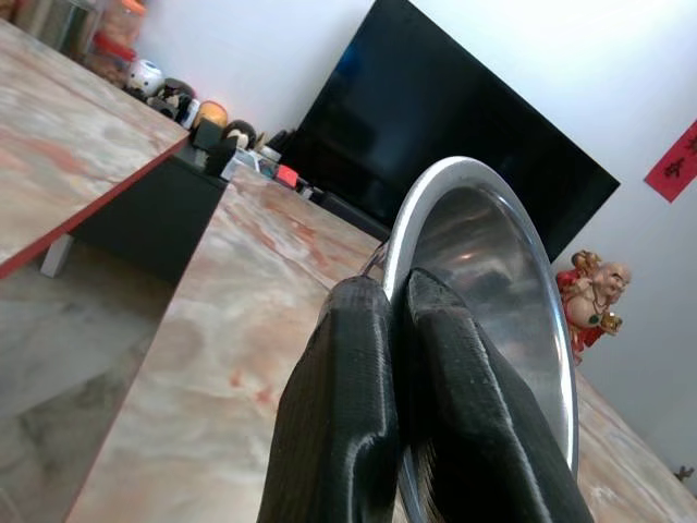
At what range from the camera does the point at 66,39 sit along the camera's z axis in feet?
3.565

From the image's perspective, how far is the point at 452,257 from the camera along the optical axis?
17.1 centimetres

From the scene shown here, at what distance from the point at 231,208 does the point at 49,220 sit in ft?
0.849

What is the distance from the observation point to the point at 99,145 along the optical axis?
0.491 metres

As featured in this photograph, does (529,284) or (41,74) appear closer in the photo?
(529,284)

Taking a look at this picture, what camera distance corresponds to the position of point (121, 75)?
1284 millimetres

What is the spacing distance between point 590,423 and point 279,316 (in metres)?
0.568

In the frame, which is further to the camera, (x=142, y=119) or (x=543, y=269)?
(x=142, y=119)

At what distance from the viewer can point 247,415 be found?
0.913 ft

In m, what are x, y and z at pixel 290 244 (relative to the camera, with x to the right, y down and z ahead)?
(-0.082, -0.024, 0.587)

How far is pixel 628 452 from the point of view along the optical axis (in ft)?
2.251

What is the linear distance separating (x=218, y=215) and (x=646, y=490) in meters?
0.655

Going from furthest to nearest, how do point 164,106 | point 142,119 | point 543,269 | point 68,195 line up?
point 164,106, point 142,119, point 68,195, point 543,269

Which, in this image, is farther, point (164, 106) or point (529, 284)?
point (164, 106)

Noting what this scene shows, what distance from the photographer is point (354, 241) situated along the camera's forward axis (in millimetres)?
780

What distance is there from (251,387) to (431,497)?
25.6cm

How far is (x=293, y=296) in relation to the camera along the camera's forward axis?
459 millimetres

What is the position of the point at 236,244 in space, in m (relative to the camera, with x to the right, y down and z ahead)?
(-0.127, -0.020, 0.489)

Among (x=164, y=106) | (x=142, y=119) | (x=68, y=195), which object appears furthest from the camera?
(x=164, y=106)

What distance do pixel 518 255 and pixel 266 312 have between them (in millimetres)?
265

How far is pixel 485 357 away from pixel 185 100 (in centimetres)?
150.1

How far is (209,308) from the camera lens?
353 mm

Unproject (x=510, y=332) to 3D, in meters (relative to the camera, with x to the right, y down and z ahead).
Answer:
(0.068, 0.030, 0.189)
